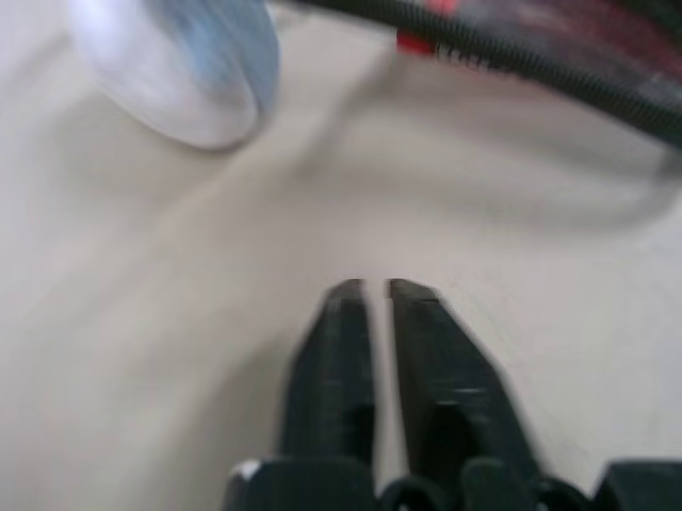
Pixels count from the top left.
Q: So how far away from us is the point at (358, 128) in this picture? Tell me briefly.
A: Looks like 18.3 cm.
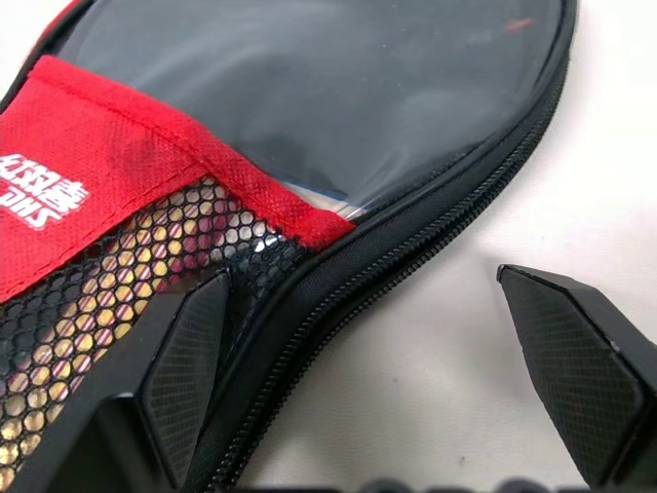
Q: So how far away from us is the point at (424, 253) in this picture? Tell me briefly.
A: Looks like 10.1 cm.
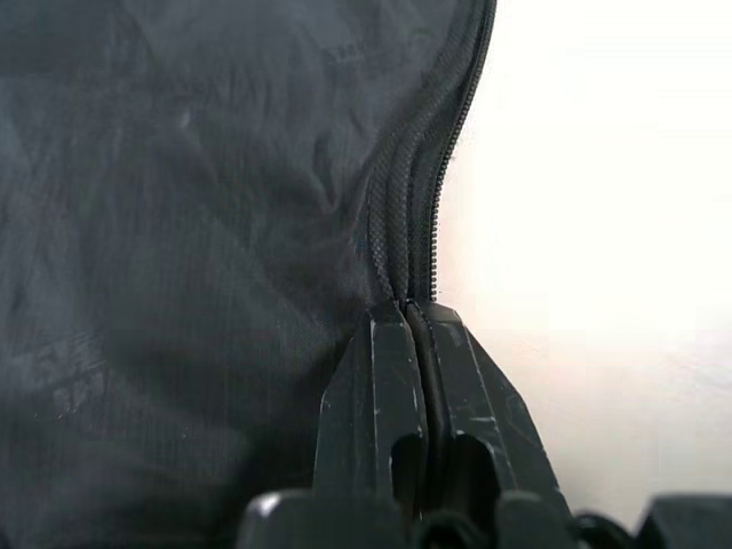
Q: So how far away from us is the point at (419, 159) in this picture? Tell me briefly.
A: Looks like 11.3 cm.
